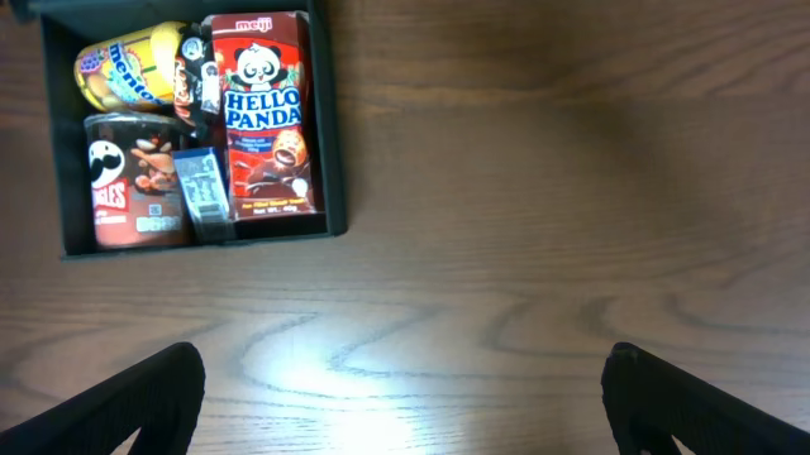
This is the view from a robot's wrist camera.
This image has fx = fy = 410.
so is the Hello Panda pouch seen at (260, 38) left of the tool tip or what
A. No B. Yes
B. Yes
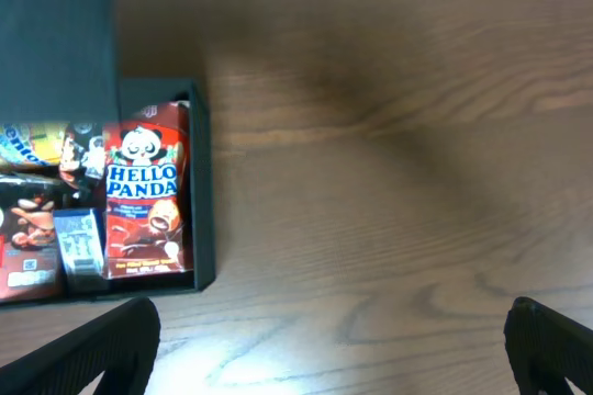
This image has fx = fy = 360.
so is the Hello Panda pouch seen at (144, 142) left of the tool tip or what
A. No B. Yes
B. Yes
